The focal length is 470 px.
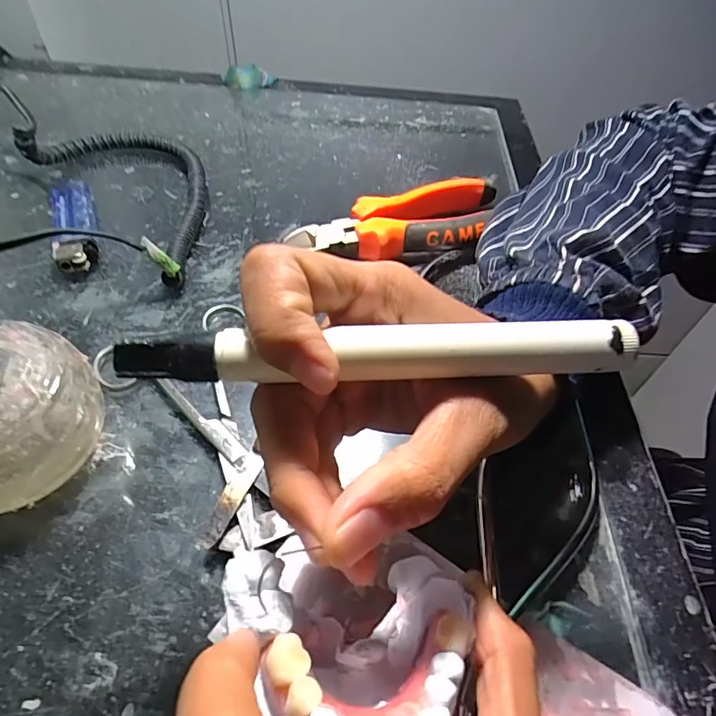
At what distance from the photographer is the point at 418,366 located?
132 mm

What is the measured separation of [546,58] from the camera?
0.620m

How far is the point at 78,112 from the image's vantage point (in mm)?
411

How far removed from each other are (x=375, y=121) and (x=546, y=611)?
1.300 ft

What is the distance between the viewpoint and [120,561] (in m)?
0.186

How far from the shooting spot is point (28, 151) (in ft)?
1.068

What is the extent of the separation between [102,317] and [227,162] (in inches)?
6.80

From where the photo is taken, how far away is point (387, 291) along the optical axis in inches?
5.39

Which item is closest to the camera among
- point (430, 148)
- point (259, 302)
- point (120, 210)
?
point (259, 302)

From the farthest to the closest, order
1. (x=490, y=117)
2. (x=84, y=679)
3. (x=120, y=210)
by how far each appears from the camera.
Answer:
(x=490, y=117)
(x=120, y=210)
(x=84, y=679)

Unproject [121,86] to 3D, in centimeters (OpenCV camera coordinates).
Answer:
(-22.4, -25.7, 44.8)

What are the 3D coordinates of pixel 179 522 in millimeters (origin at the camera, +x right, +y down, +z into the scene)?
(-74, 69, 197)

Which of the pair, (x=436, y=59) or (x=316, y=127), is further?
(x=436, y=59)

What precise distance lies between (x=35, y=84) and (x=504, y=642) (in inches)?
22.14

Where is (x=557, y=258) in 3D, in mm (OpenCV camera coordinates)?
(87, -44, 207)

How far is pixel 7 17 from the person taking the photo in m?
0.485

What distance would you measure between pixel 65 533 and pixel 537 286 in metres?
0.217

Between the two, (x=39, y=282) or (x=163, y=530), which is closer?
(x=163, y=530)

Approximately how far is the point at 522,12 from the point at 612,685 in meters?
0.596

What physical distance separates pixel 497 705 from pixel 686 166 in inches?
11.59

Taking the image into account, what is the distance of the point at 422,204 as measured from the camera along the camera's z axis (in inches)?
12.73

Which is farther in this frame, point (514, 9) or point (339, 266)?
point (514, 9)

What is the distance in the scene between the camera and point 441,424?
0.420ft
